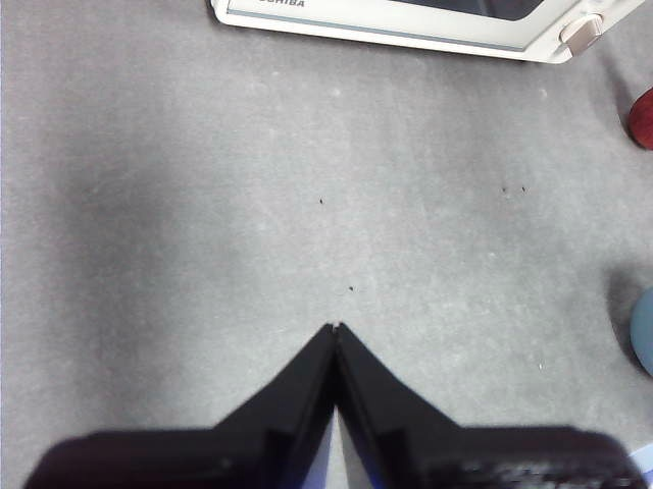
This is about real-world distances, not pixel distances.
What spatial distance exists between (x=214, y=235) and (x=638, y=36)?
63.1cm

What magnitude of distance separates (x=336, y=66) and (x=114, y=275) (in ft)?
0.832

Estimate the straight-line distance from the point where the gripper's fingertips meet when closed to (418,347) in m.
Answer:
0.251

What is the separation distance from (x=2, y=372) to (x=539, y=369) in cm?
38.7

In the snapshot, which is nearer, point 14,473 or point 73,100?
point 14,473

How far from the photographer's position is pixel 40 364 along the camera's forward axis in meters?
0.264

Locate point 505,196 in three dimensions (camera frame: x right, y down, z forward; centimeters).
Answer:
(16.3, -4.7, 44.2)

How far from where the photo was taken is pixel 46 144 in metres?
0.300

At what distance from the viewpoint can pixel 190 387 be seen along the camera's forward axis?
29.0 cm

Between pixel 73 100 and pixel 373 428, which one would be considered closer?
pixel 373 428

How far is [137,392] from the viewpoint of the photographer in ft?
0.914

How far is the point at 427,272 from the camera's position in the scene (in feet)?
1.261

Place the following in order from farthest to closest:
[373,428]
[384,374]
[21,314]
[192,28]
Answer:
[192,28], [21,314], [384,374], [373,428]

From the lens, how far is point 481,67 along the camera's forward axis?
48.0 cm

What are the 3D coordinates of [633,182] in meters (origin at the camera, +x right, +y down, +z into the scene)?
(0.335, -0.070, 0.523)

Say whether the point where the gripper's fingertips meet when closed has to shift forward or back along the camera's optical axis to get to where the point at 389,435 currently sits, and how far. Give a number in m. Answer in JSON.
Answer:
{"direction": "back", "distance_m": 0.058}

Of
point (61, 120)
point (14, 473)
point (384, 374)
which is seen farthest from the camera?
point (61, 120)

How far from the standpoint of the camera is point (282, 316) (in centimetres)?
32.6

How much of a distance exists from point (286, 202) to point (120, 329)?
5.65 inches

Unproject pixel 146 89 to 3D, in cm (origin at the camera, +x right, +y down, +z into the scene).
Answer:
(-13.6, -11.3, 33.7)

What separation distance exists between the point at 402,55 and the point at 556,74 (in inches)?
7.99

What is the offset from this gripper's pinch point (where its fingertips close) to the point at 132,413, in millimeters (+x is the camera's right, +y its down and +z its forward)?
(-120, 69, 151)

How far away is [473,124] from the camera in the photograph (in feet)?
1.486

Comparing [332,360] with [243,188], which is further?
[243,188]

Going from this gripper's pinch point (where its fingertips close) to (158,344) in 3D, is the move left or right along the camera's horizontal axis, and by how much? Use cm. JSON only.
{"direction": "left", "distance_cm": 11.1}

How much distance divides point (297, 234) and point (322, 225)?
0.023 meters

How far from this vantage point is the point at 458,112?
45.0 cm
